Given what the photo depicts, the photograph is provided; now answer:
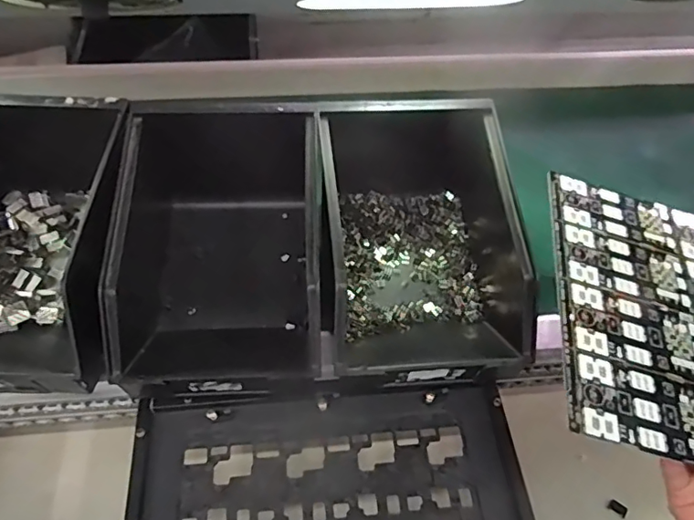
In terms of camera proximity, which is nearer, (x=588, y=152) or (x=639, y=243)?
(x=639, y=243)

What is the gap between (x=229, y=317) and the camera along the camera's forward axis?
483mm

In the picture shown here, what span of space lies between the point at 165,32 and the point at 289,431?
72.46 inches

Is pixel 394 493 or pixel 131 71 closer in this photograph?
pixel 394 493

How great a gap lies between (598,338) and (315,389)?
21.8 cm

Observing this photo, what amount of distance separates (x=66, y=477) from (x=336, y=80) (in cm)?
49.7

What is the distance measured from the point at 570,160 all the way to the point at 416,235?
7.67 inches

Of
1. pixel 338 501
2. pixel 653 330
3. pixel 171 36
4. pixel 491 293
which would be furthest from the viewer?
pixel 171 36

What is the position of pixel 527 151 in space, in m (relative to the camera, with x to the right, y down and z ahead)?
(0.189, -0.112, 0.563)

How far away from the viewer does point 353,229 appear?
0.53 m

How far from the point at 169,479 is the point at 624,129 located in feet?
2.00

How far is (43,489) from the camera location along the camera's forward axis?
487 millimetres

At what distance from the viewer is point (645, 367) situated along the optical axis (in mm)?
338

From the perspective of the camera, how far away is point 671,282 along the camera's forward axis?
0.39 meters

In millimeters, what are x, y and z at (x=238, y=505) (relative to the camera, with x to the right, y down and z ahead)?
(-82, 189, 396)

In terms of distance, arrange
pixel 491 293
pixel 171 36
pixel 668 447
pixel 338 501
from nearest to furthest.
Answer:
pixel 668 447 < pixel 338 501 < pixel 491 293 < pixel 171 36

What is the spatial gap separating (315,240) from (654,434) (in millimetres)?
248

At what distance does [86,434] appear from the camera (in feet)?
1.71

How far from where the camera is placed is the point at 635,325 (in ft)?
1.18

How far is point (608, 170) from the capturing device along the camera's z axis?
586 millimetres

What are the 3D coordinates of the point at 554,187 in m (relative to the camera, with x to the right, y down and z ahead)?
(0.168, -0.057, 0.431)

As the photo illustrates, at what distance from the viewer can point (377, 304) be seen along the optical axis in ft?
1.61

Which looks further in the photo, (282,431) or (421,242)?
(421,242)
